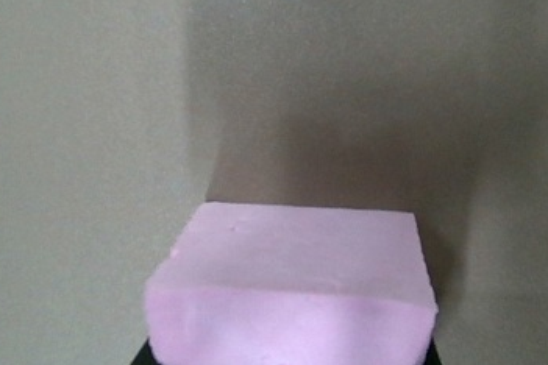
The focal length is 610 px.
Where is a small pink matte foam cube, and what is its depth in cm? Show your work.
Position in the image: (289, 314)
Edge pixels: (155, 355), (422, 355)
Span in pixels = 422 - 155 = 267 px
Real span ~ 5.8 cm
Depth = focal length * real span / span in pixels = 610 * 5.8 / 267 = 13.3 cm
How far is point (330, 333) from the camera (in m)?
0.127
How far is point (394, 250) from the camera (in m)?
0.151
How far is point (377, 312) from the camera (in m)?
0.126
